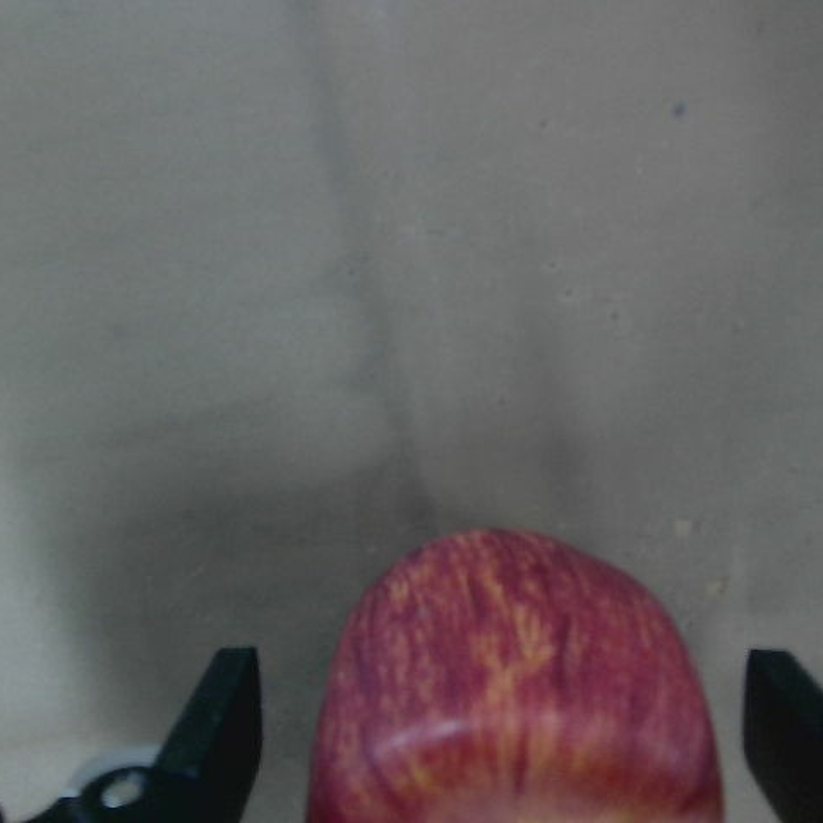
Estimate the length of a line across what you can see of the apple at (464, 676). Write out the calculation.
Actual size ≈ 5.2 cm
Edges: (330, 676), (696, 676)
Size in the image = 696 − 330 = 366 px
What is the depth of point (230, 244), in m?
0.147
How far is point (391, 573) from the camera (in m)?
0.126
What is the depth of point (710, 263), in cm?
14.1
